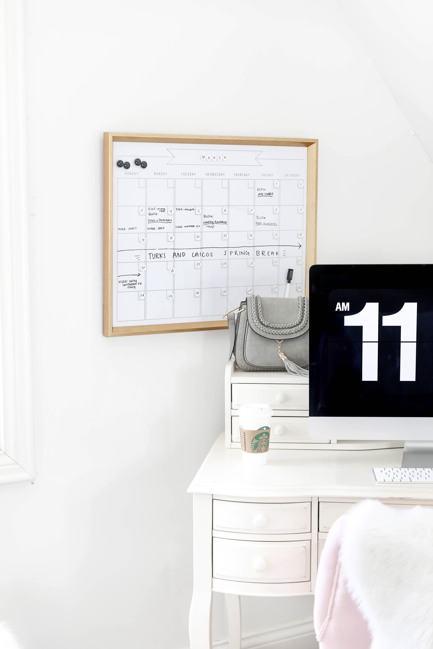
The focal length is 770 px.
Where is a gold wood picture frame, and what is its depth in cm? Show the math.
Position in the image: (194, 141)
Endpoints: (104, 275), (317, 141)
Size in pixels = sqrt((317 - 104)**2 + (275 - 141)**2) = 252 px
Actual size ~ 69.0 cm
Depth = focal length * actual size / size in pixels = 770 * 69.0 / 252 = 210.8 cm
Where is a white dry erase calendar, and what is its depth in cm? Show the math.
Position in the image: (203, 226)
Endpoints: (104, 279), (316, 168)
Size in pixels = sqrt((316 - 104)**2 + (279 - 168)**2) = 239 px
Actual size ~ 66.9 cm
Depth = focal length * actual size / size in pixels = 770 * 66.9 / 239 = 215.5 cm
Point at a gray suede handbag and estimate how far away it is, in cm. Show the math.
Position in the image: (271, 334)
Endpoints: (228, 326), (308, 342)
Size in pixels = sqrt((308 - 228)**2 + (342 - 326)**2) = 82 px
Actual size ~ 21.6 cm
Depth = focal length * actual size / size in pixels = 770 * 21.6 / 82 = 202.8 cm
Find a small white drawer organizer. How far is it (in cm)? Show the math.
Position in the image: (283, 409)
Endpoints: (224, 385), (398, 447)
Size in pixels = sqrt((398 - 224)**2 + (447 - 385)**2) = 185 px
Actual size ~ 48.4 cm
Depth = focal length * actual size / size in pixels = 770 * 48.4 / 185 = 201.4 cm
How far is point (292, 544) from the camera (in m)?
1.80
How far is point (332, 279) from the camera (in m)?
1.91
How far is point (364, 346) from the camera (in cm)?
192.5
